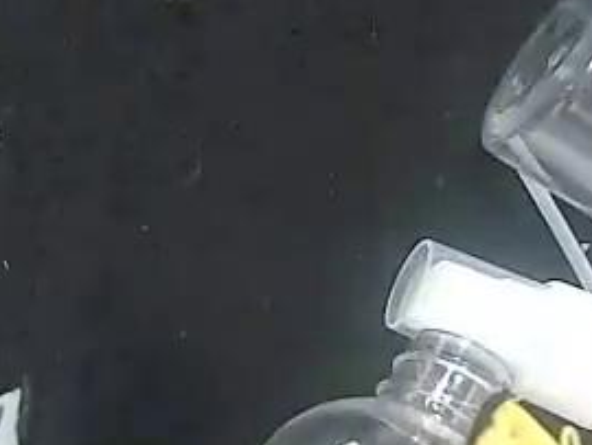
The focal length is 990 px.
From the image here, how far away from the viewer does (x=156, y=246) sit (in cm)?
18.2

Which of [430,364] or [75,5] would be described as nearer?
[430,364]

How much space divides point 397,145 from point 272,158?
26 mm

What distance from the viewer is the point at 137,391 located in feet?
0.569

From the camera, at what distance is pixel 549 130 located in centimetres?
17.9

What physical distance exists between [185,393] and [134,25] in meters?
0.072

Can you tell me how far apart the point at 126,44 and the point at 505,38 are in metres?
0.079

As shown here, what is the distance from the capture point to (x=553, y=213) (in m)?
0.208

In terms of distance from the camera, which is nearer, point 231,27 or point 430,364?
point 430,364

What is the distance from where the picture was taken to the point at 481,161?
207 mm

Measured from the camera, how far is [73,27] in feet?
0.625

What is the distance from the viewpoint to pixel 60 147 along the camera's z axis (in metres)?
0.183

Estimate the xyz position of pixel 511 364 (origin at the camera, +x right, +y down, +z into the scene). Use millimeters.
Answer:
(36, 24, 173)

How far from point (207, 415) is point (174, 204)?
0.040 metres

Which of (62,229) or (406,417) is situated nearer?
(406,417)

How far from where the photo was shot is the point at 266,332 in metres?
0.184

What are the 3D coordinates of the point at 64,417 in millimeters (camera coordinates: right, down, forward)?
(-40, 34, 168)

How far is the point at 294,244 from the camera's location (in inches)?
7.49

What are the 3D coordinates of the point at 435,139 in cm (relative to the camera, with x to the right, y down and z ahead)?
(2.7, -1.6, 20.6)

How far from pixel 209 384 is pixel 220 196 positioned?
3.6 centimetres

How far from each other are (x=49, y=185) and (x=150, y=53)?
34 millimetres
